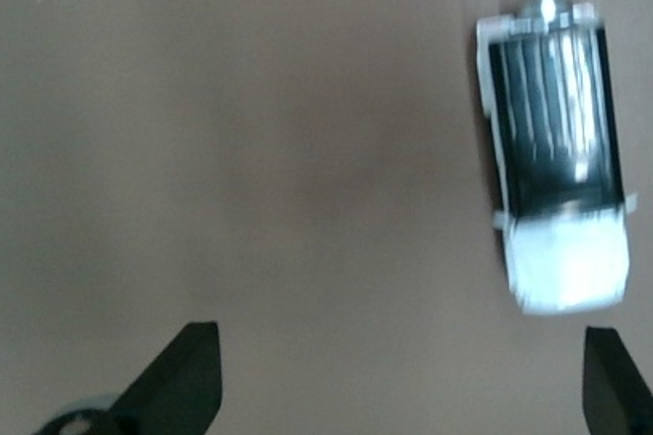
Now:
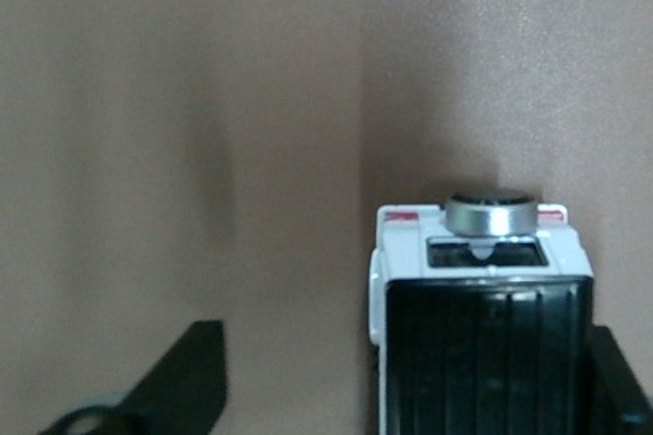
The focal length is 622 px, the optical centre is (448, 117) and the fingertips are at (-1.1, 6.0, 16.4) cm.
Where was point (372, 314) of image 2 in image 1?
[482, 88]
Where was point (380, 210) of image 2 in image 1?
[477, 24]
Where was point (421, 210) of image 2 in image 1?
[503, 17]
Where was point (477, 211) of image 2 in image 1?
[536, 10]
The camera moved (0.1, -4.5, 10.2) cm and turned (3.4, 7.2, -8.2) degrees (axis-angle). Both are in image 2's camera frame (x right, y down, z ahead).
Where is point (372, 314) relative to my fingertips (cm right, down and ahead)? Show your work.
Match in image 1: (482, 88)
Lens distortion: small
Corrected for the turn = (482, 88) rotated by (-3.4, -7.2, 8.2) degrees = (405, 124)
Disparity in y = 124 − 314 = -190 px
Pixels from centre = 124 − 117 = 7 px
Depth = (focal length × move down − pixels from centre × move ahead) ÷ disparity = (622 × (-4.5) − 7 × 10.2) ÷ (-190) = (-2799 − 71.4) ÷ (-190) = -2870.4 ÷ (-190) = 15.1 cm
Right of the camera = (x − centre x) × depth ÷ focal length = (372 − 448) × 15.1 ÷ 622 = -1.8 cm
Down from the camera = (y − centre y) × depth ÷ focal length = (314 − 117) × 15.1 ÷ 622 = 4.8 cm
From the fingertips = (right, down, depth) − fingertips = (-1.8, 4.8, 15.1) − (-1.1, 6.0, 16.4) = (-0.7, -1.2, -1.3) cm
Would the fingertips close on that exact spot? maybe
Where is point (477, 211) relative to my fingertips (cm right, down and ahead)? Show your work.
Match in image 1: (536, 10)
Lens distortion: small
Corrected for the turn = (536, 10) rotated by (-3.4, -7.2, 8.2) degrees = (469, 56)
Disparity in y = 56 − 211 = -155 px
Pixels from centre = 56 − 117 = -61 px
Depth = (focal length × move down − pixels from centre × move ahead) ÷ disparity = (622 × (-4.5) − (-61) × 10.2) ÷ (-155) = (-2799 − (-622.2)) ÷ (-155) = -2176.8 ÷ (-155) = 14.0 cm
Right of the camera = (x − centre x) × depth ÷ focal length = (477 − 448) × 14.0 ÷ 622 = 0.7 cm
Down from the camera = (y − centre y) × depth ÷ focal length = (211 − 117) × 14.0 ÷ 622 = 2.1 cm
From the fingertips = (right, down, depth) − fingertips = (0.7, 2.1, 14.0) − (-1.1, 6.0, 16.4) = (1.8, -3.9, -2.4) cm
Would the fingertips close on that exact spot? no
